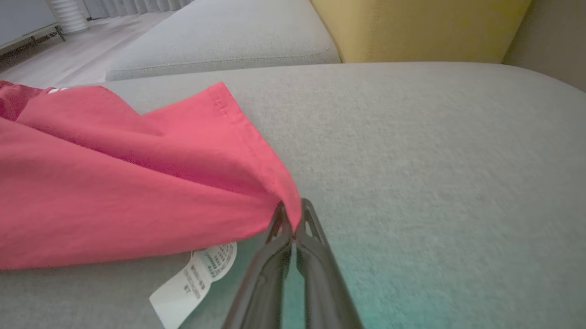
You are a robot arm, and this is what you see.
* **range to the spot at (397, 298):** 11.5 centimetres.
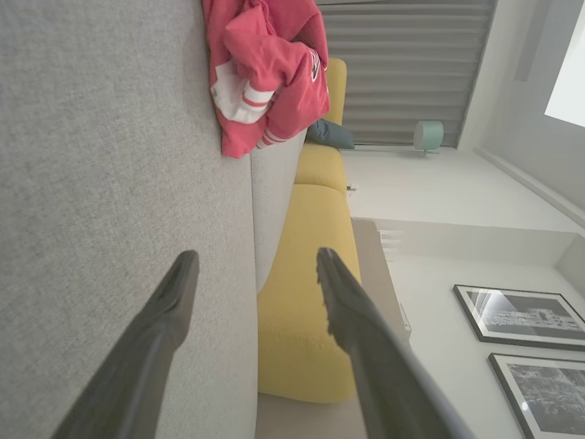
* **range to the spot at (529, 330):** 163.5 centimetres.
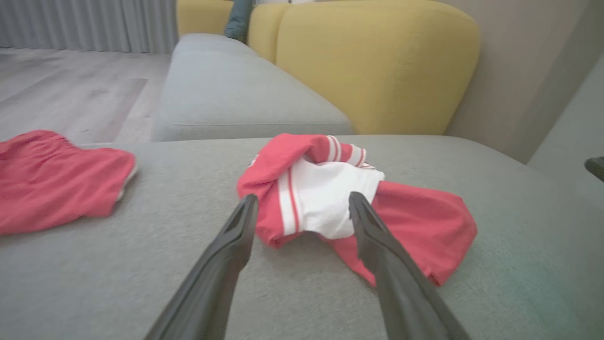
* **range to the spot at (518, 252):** 26.6 centimetres.
